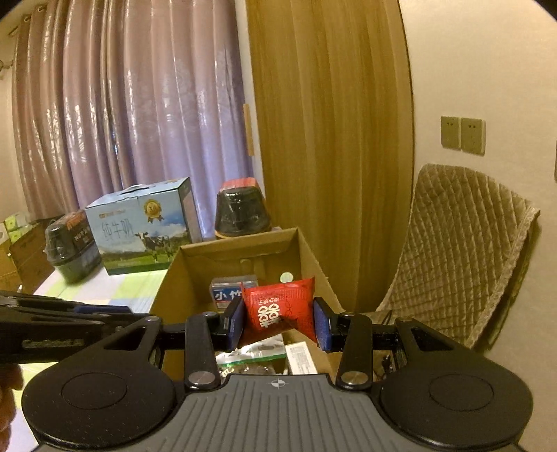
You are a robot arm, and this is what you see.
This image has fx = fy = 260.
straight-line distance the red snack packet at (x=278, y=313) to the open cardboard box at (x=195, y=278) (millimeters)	351
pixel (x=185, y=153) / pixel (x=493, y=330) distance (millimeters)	1515
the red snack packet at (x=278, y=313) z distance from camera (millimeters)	126
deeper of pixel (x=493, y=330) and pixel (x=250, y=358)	pixel (x=493, y=330)
